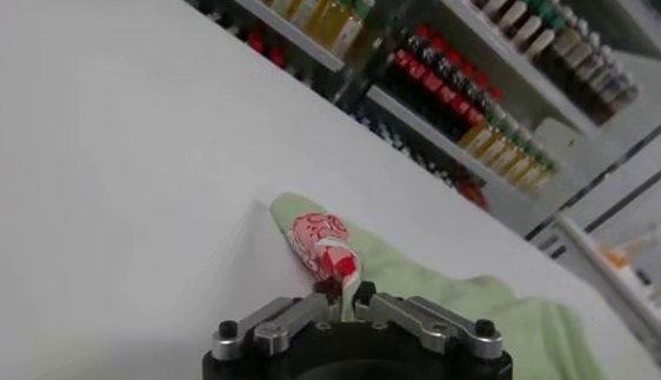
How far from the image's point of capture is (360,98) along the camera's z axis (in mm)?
1203

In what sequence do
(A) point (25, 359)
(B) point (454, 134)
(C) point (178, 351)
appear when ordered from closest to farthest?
(A) point (25, 359), (C) point (178, 351), (B) point (454, 134)

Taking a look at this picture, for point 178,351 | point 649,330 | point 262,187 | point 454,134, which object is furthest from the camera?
point 454,134

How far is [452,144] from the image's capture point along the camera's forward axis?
1.39 meters

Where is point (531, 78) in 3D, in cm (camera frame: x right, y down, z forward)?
(67.4, -37.5, 131.8)

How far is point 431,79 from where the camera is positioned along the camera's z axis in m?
1.30

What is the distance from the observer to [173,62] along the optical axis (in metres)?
0.35

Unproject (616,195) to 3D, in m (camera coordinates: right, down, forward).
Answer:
(1.776, 0.037, 2.433)

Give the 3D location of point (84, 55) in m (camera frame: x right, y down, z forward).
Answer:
(-0.176, -0.096, 0.271)

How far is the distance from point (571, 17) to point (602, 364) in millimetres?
1168

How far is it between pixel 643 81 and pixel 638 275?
74.0cm

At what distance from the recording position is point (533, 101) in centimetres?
172.5

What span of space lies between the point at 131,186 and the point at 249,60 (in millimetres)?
310

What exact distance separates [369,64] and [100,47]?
3.077 feet

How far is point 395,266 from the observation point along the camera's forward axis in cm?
32.3

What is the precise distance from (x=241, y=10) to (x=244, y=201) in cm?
124.3

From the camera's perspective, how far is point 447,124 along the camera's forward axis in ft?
4.60

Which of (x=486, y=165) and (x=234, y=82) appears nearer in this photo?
(x=234, y=82)

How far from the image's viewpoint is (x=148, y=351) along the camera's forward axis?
157 millimetres

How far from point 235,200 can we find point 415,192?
31.4 centimetres

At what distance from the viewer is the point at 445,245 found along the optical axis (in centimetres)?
45.5

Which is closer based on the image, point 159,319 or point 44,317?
point 44,317

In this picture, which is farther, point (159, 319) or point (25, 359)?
point (159, 319)
